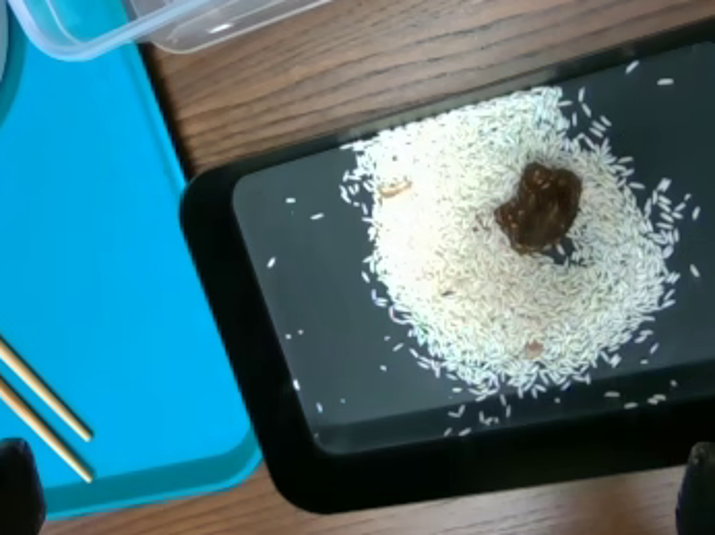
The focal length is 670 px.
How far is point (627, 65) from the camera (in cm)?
29.6
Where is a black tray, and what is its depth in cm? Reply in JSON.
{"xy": [354, 422], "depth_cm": 37.1}
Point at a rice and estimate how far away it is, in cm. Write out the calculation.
Position in the image: (492, 300)
Opposite edges: (474, 106), (557, 386)
Apparent span = √((557 − 474)² + (386 − 106)²) = 292 px
Actual span ≈ 14.6 cm
Depth = focal length × actual span ÷ apparent span = 670 × 14.6 ÷ 292 = 33.5 cm
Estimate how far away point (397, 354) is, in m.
0.354
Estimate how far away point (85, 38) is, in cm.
26.0
